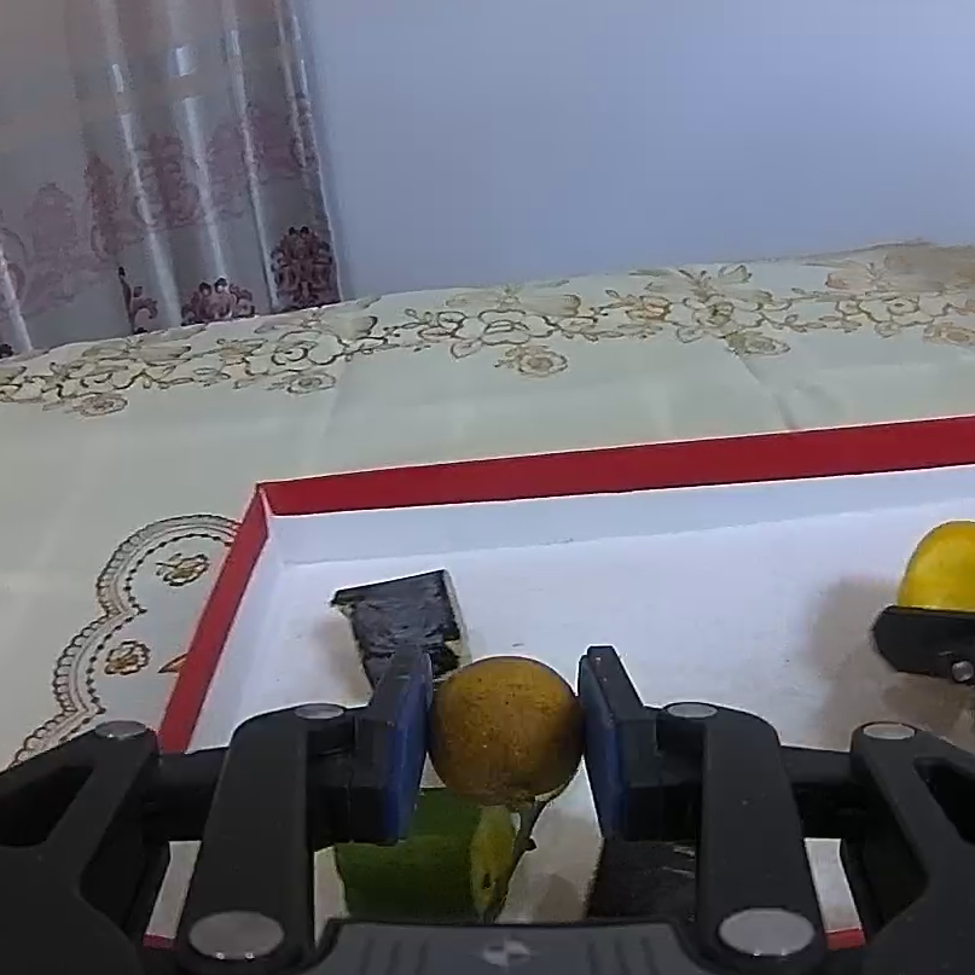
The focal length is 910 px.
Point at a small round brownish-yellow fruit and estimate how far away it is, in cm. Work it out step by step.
Pixel: (508, 725)
Opposite edges: (505, 656), (505, 805)
Span in the image = 805 - 656 = 149 px
Actual span ≈ 2.3 cm
Distance = focal length * actual span / span in the image = 910 * 2.3 / 149 = 14.0 cm
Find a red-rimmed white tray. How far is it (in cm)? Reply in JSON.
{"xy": [736, 567], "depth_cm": 30.6}
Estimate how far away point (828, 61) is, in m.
0.951
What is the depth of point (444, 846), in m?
0.185
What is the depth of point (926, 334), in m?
0.470
